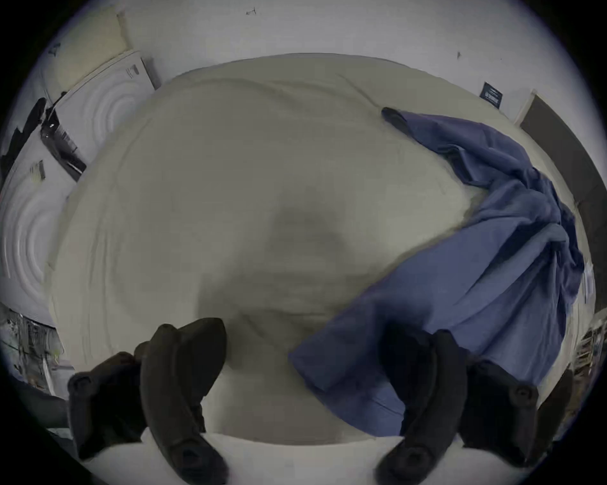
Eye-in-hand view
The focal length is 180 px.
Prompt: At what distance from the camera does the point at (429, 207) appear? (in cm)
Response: 11.7 centimeters

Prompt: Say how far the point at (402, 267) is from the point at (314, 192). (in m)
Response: 0.077 meters

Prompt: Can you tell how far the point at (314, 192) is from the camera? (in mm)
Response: 126 millimeters

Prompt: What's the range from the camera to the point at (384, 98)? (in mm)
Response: 200 millimeters

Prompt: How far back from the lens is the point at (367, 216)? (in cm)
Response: 11.6 centimeters

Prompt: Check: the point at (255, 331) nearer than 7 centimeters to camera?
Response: no

